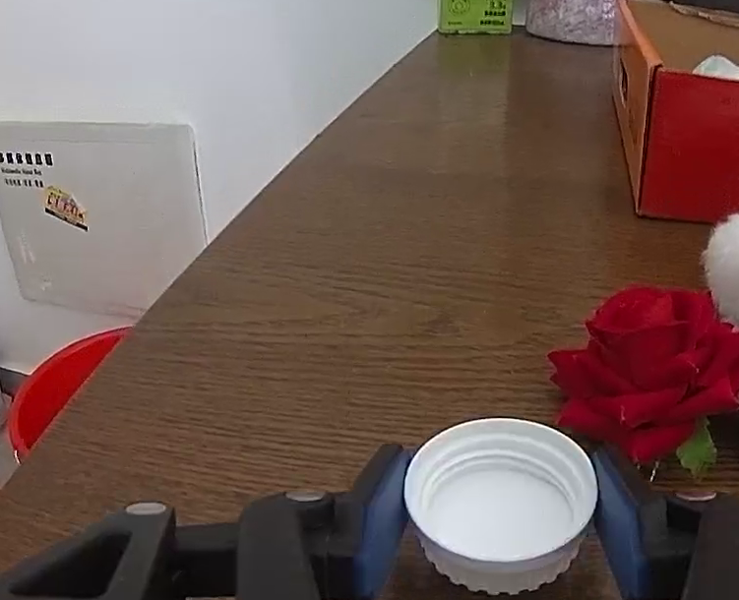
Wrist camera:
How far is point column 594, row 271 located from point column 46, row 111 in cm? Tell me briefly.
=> It's about 99.5 cm.
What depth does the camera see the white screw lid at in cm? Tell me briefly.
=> 14.3 cm from the camera.
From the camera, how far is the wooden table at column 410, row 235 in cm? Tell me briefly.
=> Roughly 32.2 cm.
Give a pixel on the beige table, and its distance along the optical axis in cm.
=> I can't see the beige table here.
